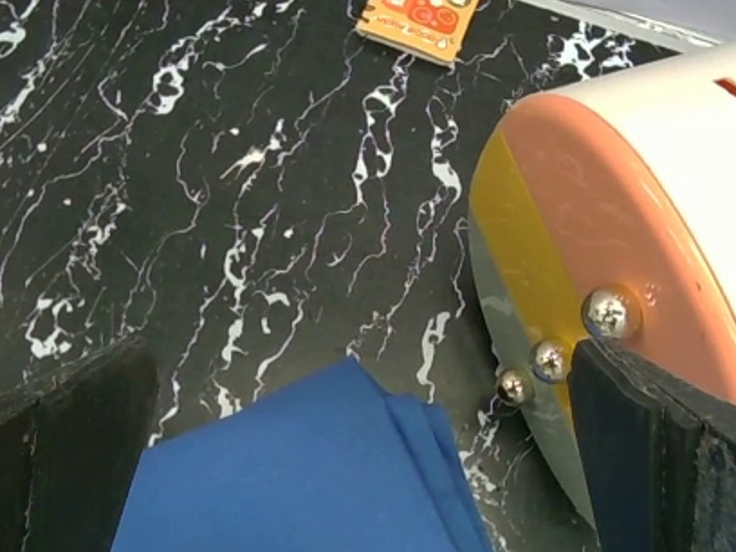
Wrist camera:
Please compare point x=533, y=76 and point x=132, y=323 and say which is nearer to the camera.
point x=132, y=323

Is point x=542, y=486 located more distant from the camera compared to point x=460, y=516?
yes

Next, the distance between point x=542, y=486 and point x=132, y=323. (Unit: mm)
286

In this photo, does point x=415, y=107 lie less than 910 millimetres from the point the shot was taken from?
yes

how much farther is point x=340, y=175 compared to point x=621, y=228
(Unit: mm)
260

